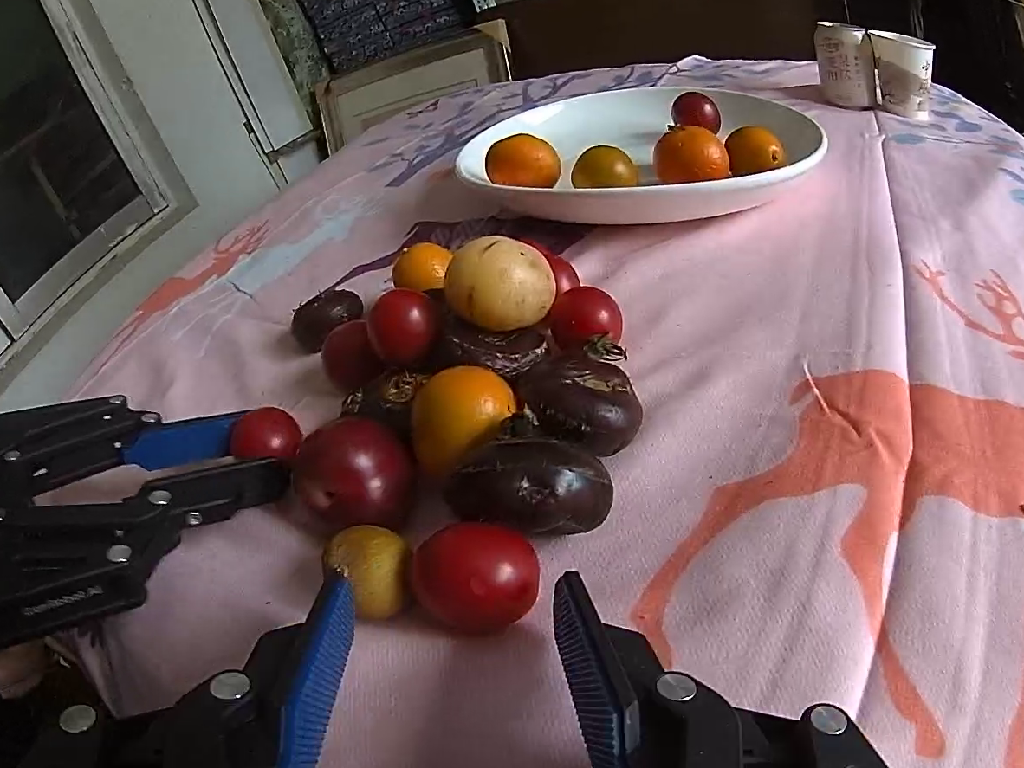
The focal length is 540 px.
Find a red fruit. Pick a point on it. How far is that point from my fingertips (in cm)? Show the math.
Where the fingertips would meet: pixel (460, 597), depth ≈ 12.9 cm
Red fruit: pixel (474, 573), depth ≈ 12.7 cm
Forward = object depth − fingertip depth = 12.7 − 12.9 = -0.2 cm
Right of the fingertips ≈ 0.3 cm
Down from the fingertips ≈ -0.7 cm
Total distance = √(forward² + right² + down²) = √((-0.2)² + 0.3² + (-0.7)²) = 0.8 cm
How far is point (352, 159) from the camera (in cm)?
59.6
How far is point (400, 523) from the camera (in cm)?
16.9
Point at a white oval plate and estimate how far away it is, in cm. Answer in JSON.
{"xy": [632, 116], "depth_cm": 37.1}
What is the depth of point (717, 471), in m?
0.149
